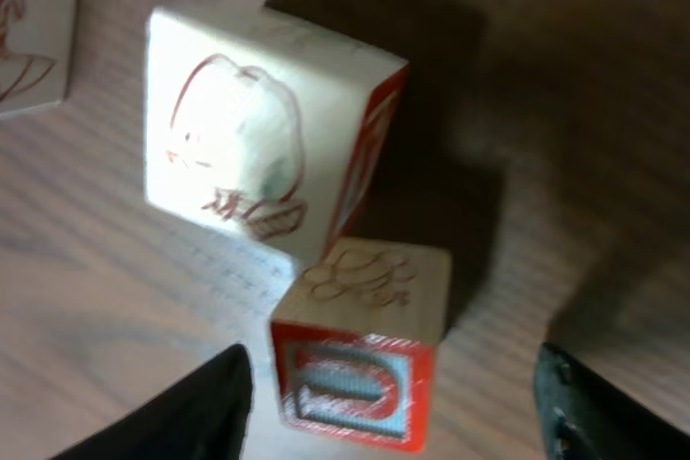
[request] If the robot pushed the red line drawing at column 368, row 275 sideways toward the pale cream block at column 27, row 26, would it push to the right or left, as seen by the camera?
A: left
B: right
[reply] A
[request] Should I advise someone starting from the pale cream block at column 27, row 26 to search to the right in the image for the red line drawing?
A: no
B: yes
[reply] B
